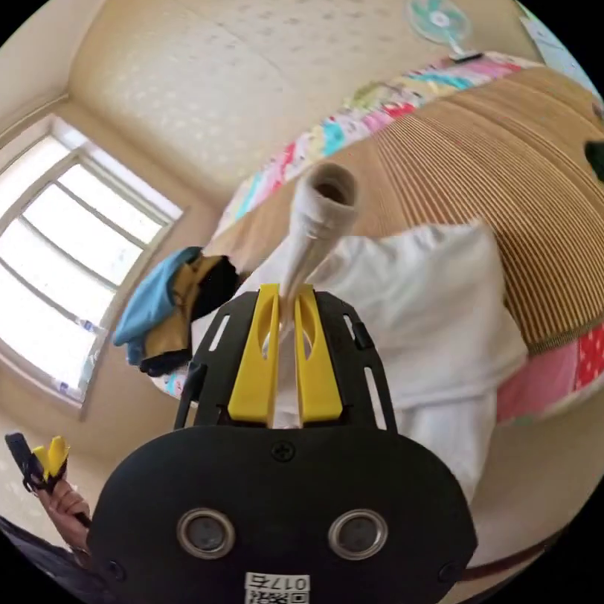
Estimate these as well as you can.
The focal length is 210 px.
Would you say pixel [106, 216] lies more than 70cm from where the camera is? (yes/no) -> yes
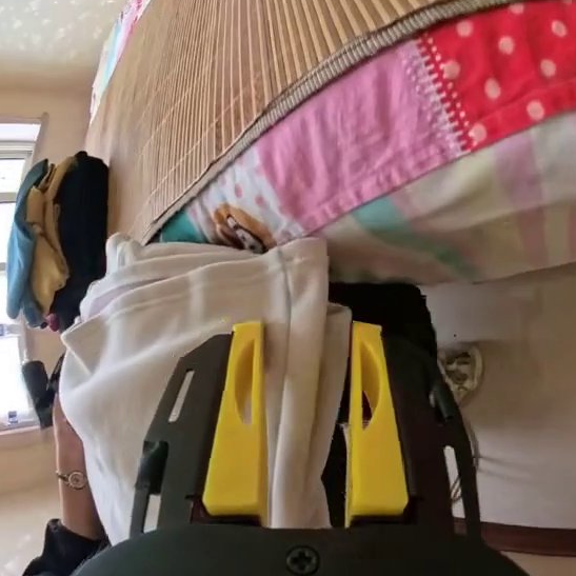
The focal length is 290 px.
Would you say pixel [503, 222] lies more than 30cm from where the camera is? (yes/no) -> no
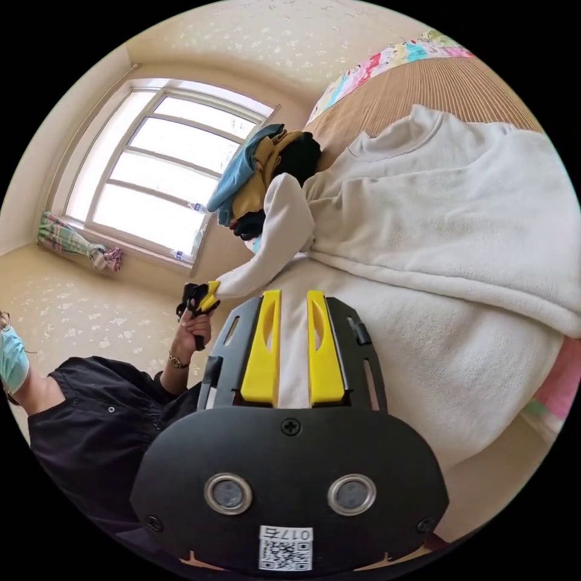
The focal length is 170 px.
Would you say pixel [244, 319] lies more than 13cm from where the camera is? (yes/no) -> no
